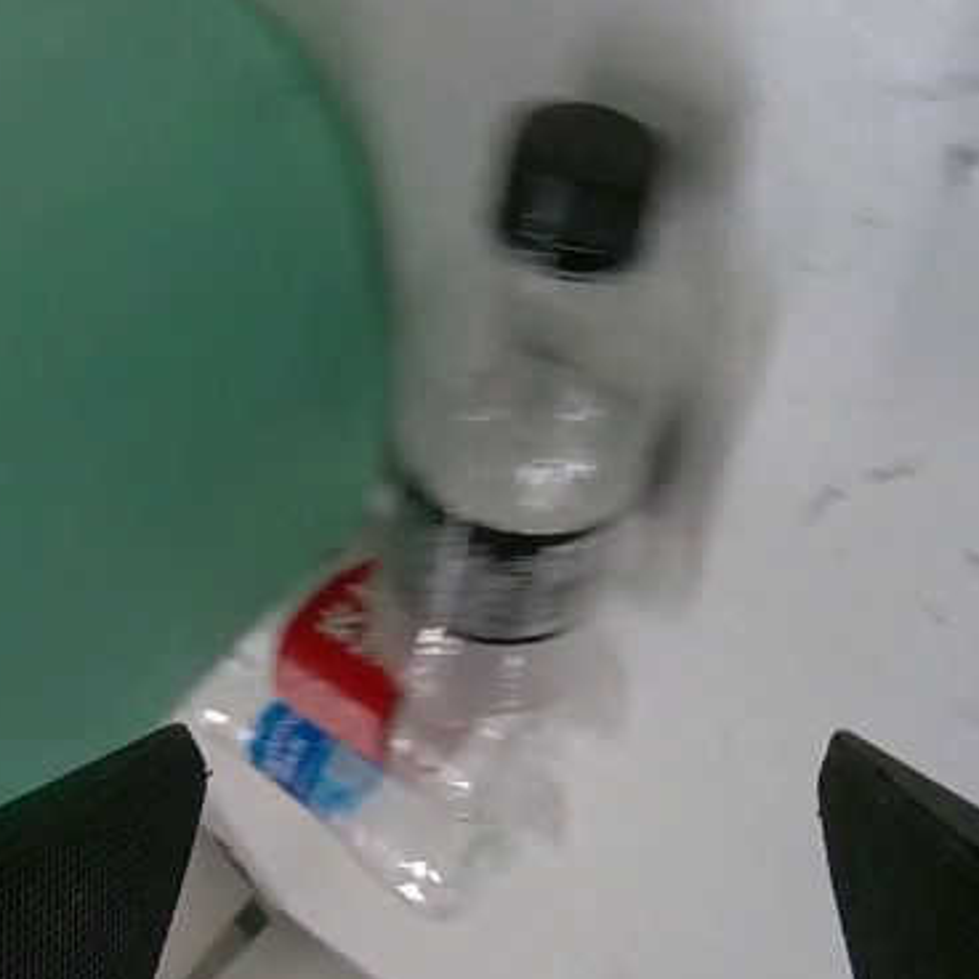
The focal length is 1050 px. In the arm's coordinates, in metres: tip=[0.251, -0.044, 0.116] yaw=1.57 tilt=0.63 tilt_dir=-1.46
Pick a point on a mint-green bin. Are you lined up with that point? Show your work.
Mint-green bin: at (49, 317)
Going straight down, the gripper lands at: (866, 335)
Error right in the image ≈ -0.128 m
Error up in the image ≈ 0.003 m
Image right, in the arm's axes = (cos(yaw), sin(yaw)) = (cos(1.57), sin(1.57)) = (0.001, 1.000)
Image up, in the arm's axes = (-sin(yaw), cos(yaw)) = (-1.000, 0.001)
Move = error right * image right + error up * image up = -0.128 * (0.001, 1.000) + 0.003 * (-1.000, 0.001) = (-0.003, -0.128) m
Goal = tip + move = (0.251, -0.044) + (-0.003, -0.128) = (0.248, -0.172) m
Length of the move = sqrt((-0.003)^2 + (-0.128)^2) = 0.128 m
Lined up (within 0.02 m)? 0.128 >= 0.02, so no
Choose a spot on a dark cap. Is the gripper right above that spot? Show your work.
Dark cap: at (586, 166)
Going straight down, the gripper lands at: (866, 335)
Error right in the image ≈ -0.047 m
Error up in the image ≈ 0.032 m
Image right, in the arm's axes = (cos(yaw), sin(yaw)) = (cos(1.57), sin(1.57)) = (0.001, 1.000)
Image up, in the arm's axes = (-sin(yaw), cos(yaw)) = (-1.000, 0.001)
Move = error right * image right + error up * image up = -0.047 * (0.001, 1.000) + 0.032 * (-1.000, 0.001) = (-0.032, -0.047) m
Goal = tip + move = (0.251, -0.044) + (-0.032, -0.047) = (0.219, -0.091) m
Length of the move = sqrt((-0.032)^2 + (-0.047)^2) = 0.057 m
Lined up (within 0.02 m)? 0.057 >= 0.02, so no
